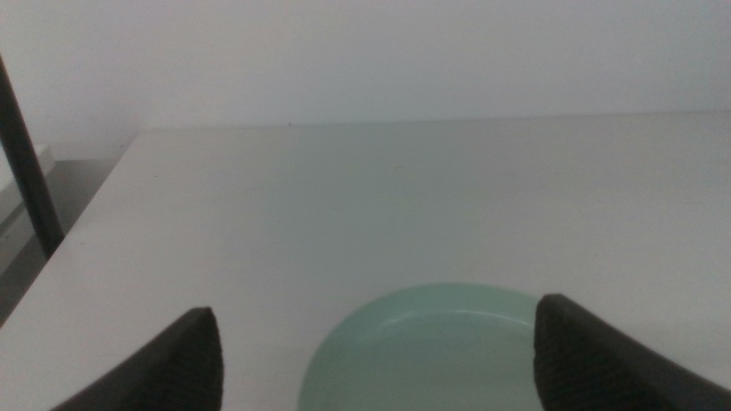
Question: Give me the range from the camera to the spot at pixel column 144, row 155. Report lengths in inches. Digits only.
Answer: 22.0

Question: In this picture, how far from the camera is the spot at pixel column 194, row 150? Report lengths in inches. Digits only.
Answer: 22.4

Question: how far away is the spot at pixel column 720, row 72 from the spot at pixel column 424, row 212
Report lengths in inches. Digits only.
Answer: 16.8

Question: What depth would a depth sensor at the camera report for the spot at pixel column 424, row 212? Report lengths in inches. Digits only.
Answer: 17.6

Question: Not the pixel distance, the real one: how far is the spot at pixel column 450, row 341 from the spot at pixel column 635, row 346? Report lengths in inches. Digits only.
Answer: 9.1

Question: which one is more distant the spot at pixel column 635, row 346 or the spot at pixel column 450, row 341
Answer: spot at pixel column 450, row 341

